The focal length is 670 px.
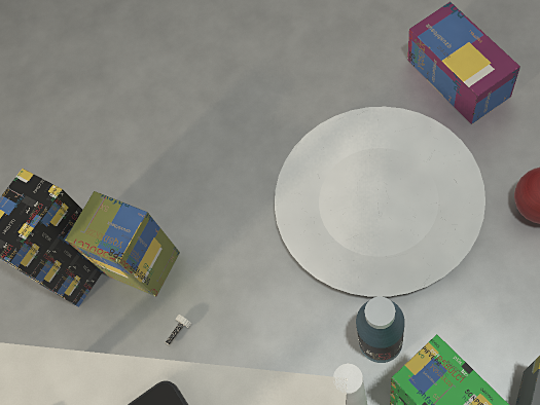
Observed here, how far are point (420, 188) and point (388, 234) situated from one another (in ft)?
0.24

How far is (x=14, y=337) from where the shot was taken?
0.85 metres

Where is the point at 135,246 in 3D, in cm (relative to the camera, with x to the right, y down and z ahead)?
(-14.7, 4.8, 74.6)

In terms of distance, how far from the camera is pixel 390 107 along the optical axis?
88.1 centimetres

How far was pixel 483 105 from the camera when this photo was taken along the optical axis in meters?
0.84

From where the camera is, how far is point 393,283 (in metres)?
0.78

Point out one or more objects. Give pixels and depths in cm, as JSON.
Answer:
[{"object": "box", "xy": [462, 62], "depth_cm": 83.4}]

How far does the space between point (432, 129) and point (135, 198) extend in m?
0.40

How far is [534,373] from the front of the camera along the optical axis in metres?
0.65

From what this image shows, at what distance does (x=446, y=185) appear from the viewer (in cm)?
83.1

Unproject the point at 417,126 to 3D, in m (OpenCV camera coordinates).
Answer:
(0.190, -0.098, 0.866)

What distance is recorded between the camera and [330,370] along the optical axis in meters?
0.77

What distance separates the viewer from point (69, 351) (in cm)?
51.8
